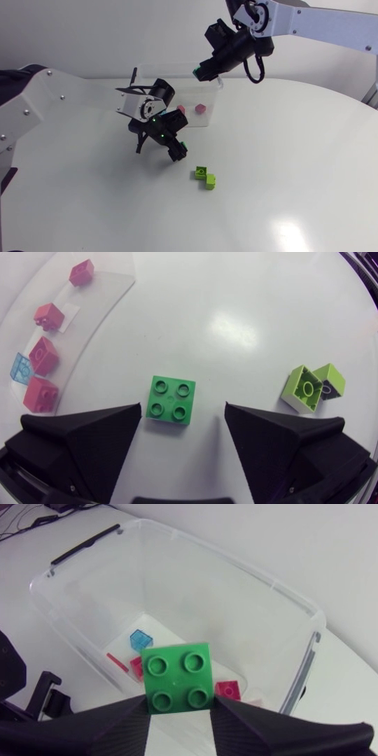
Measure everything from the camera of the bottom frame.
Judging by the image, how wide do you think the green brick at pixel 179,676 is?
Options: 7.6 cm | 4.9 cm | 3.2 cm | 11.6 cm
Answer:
3.2 cm
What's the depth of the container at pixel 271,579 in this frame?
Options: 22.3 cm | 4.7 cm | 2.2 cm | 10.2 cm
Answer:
22.3 cm
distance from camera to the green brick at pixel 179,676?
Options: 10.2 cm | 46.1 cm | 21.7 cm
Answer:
10.2 cm
